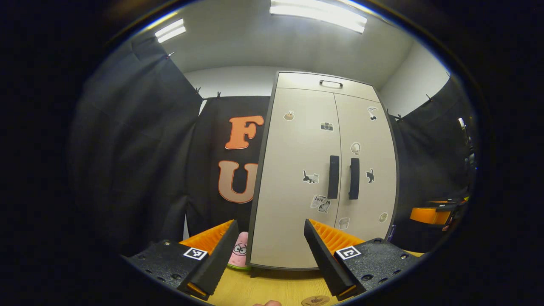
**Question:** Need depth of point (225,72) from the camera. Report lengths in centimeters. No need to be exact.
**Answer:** 154 centimeters.

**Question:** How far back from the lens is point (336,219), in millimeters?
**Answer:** 344 millimeters.

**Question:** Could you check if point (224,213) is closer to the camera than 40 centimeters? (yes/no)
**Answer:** No.

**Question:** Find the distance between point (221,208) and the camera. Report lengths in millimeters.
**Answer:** 881 millimeters.

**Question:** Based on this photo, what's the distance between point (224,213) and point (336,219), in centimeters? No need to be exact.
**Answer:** 81 centimeters.

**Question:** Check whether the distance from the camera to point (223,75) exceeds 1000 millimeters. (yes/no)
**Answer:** Yes.

